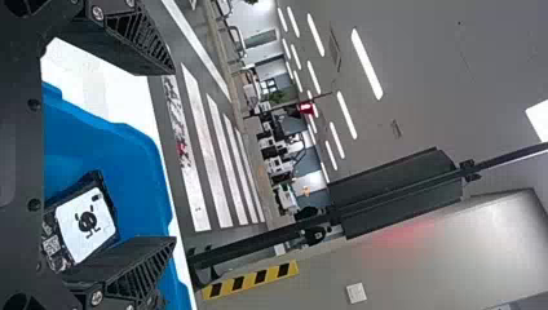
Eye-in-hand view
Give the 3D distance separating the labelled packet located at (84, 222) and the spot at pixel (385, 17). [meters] 4.038 meters.
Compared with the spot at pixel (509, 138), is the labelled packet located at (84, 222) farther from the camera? No.
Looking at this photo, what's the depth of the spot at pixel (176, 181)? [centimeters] 244.3 centimeters.
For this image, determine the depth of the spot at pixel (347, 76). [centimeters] 583.8 centimeters.
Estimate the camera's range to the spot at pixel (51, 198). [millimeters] 284 millimeters.
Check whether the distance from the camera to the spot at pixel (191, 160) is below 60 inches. No.
